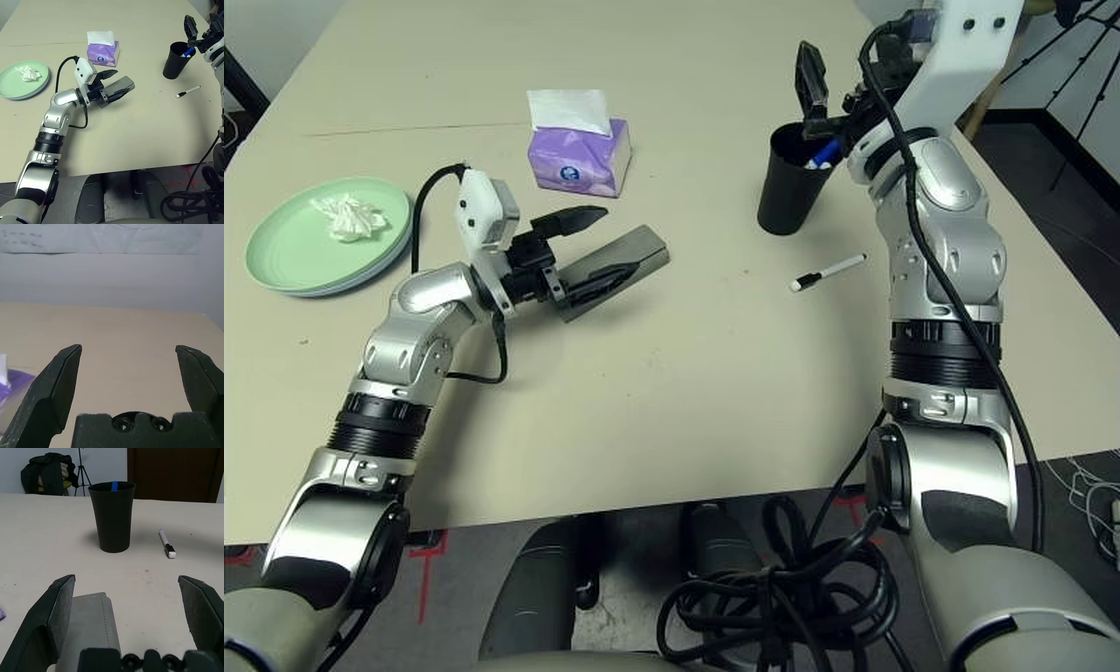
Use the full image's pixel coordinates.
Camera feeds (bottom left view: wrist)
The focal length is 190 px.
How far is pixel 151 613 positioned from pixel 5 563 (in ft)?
0.93

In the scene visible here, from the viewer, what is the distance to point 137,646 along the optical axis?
19.1 cm

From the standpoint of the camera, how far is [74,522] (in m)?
0.51

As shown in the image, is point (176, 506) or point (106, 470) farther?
point (106, 470)

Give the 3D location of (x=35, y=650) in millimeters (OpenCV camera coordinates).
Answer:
(-29, 35, 69)

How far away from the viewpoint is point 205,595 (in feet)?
0.30

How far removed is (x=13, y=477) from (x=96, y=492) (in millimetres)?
1594

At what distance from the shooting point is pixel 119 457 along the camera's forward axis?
88.94 inches

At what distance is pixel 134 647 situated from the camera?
190mm

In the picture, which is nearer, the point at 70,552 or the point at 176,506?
the point at 70,552

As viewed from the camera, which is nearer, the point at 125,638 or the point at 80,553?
the point at 125,638

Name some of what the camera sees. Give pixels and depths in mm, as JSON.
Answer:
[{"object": "case", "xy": [93, 629], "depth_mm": 179}]

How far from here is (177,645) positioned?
0.619 feet

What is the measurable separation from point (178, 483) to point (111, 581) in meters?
2.23

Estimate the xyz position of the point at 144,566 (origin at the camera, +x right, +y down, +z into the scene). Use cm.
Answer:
(5.3, 1.2, 31.0)

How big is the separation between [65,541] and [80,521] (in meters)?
0.12

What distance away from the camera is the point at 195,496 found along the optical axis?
7.148 feet

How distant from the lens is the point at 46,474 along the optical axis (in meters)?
1.52
